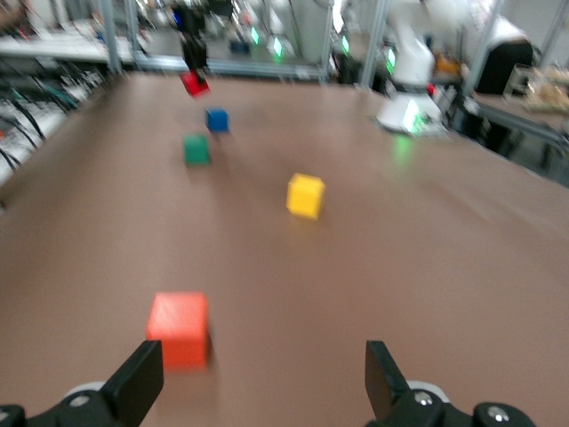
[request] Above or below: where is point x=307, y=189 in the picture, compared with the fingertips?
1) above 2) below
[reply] 1
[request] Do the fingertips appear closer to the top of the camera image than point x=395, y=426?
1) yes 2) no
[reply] 1
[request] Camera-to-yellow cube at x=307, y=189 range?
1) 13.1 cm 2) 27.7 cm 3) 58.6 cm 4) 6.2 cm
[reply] 3
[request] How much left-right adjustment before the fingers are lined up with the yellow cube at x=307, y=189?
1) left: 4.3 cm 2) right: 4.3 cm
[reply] 2
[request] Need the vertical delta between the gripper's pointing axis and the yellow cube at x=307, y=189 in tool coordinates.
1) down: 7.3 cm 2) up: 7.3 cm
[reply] 2
